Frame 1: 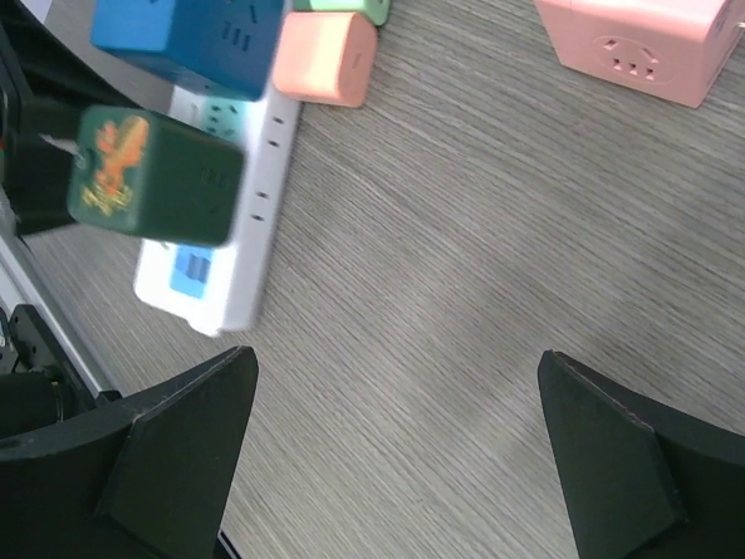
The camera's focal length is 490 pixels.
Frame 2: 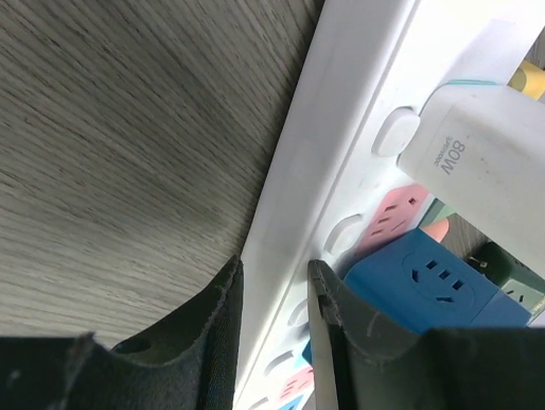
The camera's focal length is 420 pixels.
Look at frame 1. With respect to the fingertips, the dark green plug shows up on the left side of the frame.
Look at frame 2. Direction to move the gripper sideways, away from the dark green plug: left.
